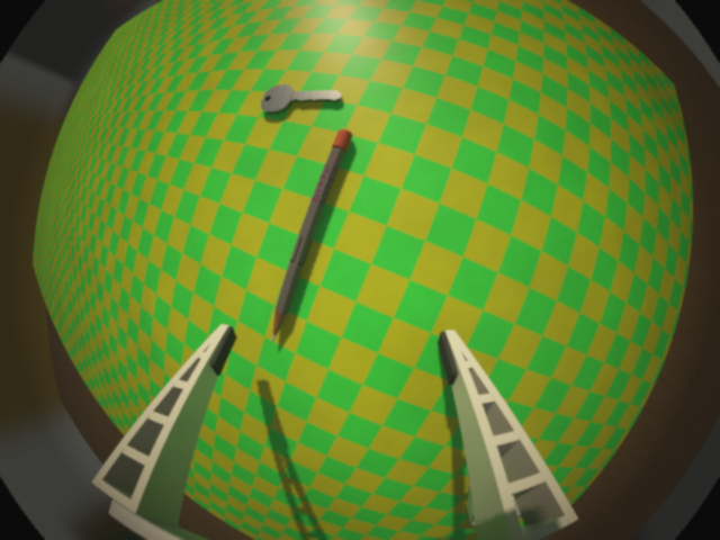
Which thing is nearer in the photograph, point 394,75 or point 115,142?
point 394,75

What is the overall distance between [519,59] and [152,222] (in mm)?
258

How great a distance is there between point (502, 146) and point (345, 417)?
15.4cm

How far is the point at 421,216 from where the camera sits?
0.108 meters

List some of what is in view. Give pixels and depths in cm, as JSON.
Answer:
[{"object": "key", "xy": [287, 97], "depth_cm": 11.4}, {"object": "pencil", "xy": [309, 227], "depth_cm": 10.9}]

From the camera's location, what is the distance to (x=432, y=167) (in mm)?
107

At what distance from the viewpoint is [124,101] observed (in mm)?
151

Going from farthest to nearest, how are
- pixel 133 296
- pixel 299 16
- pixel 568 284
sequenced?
pixel 133 296 > pixel 299 16 > pixel 568 284

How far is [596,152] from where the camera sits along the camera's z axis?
9.0 centimetres

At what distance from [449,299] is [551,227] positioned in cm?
6.2

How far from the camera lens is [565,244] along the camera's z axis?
0.096 meters

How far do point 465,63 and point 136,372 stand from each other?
31.7 centimetres

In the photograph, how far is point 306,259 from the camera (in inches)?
4.60

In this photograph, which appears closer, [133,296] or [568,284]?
[568,284]

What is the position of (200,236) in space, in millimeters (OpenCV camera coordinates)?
(-91, -19, 127)

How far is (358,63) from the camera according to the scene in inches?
4.36

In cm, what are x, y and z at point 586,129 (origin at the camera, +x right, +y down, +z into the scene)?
(12.9, -8.0, 9.0)

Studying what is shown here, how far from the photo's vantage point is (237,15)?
0.126 metres
